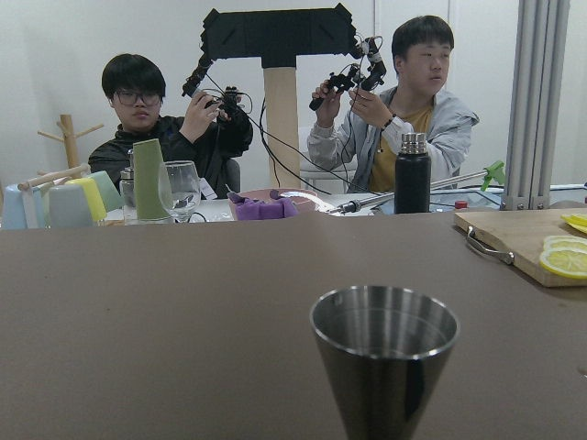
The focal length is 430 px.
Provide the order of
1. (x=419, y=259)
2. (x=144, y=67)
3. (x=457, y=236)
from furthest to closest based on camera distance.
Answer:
(x=144, y=67), (x=457, y=236), (x=419, y=259)

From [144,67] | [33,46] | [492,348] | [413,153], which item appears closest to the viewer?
[492,348]

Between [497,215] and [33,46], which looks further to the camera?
[33,46]

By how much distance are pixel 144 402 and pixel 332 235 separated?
1.255 feet

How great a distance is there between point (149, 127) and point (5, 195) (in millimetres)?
774

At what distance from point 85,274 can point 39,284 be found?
0.048 meters

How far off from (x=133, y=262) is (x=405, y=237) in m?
0.364

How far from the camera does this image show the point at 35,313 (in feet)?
1.358

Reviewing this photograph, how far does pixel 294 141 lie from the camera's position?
4.152ft

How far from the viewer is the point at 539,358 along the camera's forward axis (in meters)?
0.309

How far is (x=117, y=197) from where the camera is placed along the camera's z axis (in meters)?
0.954

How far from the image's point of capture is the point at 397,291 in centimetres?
15.6

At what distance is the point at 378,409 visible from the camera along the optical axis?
5.08 inches

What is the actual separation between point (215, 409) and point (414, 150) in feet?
2.216

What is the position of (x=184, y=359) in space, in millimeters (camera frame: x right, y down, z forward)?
(-84, 105, 327)

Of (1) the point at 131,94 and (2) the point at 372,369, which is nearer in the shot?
(2) the point at 372,369

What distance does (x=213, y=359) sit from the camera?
0.325 m

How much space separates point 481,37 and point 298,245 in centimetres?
236.5

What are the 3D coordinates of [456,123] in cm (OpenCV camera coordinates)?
(55.0, -33.6, 144.6)

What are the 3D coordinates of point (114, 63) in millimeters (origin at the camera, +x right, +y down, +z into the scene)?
(-584, -516, 1384)

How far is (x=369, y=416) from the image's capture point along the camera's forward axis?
133 millimetres

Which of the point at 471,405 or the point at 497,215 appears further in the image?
the point at 497,215

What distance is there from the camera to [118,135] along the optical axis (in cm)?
149.5
